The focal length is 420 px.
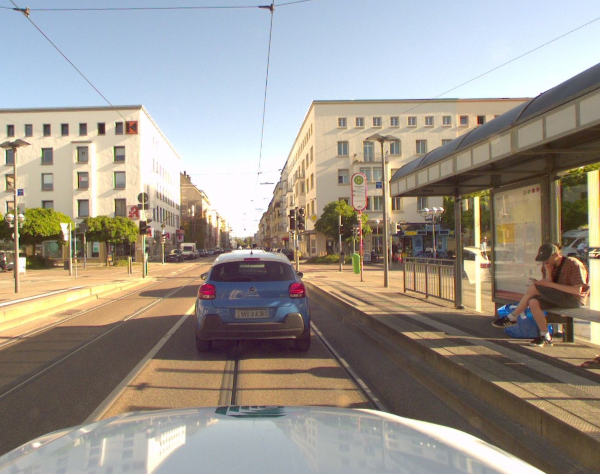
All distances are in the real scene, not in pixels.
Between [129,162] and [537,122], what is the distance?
47.9 metres

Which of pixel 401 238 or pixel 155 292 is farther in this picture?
pixel 401 238

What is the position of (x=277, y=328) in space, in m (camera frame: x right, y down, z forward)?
(-0.35, 1.25, 5.81)

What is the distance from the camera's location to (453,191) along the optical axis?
890cm

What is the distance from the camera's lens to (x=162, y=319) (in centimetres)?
870

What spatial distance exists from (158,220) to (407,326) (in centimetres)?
5267

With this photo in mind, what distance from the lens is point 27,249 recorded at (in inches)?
1754

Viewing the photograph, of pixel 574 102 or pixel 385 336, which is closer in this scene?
pixel 574 102

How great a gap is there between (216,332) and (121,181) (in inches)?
1802

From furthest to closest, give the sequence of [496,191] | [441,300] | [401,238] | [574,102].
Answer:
1. [401,238]
2. [441,300]
3. [496,191]
4. [574,102]

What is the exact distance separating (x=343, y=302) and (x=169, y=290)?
831 centimetres

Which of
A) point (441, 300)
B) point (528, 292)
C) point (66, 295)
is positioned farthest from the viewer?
point (66, 295)

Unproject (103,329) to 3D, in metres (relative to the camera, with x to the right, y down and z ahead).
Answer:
(-3.87, 1.79, 7.78)

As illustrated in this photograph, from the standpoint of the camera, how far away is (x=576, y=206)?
1577 inches

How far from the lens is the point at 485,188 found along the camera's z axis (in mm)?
8007

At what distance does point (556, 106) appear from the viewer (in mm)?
4209

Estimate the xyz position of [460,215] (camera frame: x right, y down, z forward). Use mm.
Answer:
(3093, -417, 8897)

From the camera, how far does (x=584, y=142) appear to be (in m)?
5.76

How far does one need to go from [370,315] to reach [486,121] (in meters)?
3.44

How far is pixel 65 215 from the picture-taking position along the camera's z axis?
1781 inches

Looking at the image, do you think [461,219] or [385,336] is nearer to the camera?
[385,336]

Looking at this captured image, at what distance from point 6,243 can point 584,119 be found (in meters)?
45.4

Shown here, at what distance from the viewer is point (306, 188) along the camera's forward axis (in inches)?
2236
